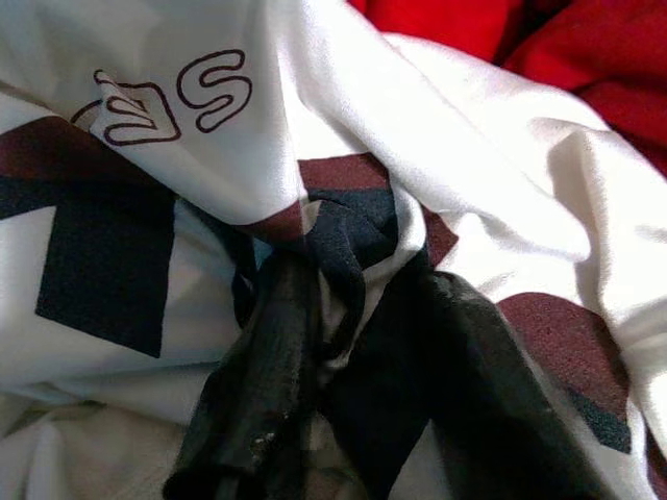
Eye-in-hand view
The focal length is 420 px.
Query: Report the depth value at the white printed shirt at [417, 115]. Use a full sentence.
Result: From where the picture was taken, the white printed shirt at [417, 115] is about 8.7 centimeters away.
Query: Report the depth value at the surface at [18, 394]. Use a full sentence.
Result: From where the picture was taken, the surface at [18, 394] is about 8.3 centimeters away.
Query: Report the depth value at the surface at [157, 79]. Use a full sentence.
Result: From where the picture was taken, the surface at [157, 79] is about 8.6 centimeters away.
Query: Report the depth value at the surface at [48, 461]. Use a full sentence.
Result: From where the picture was taken, the surface at [48, 461] is about 8.1 centimeters away.
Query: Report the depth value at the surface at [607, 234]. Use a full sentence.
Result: From where the picture was taken, the surface at [607, 234] is about 9.7 centimeters away.
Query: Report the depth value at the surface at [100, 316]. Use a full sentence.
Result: From where the picture was taken, the surface at [100, 316] is about 8.5 centimeters away.
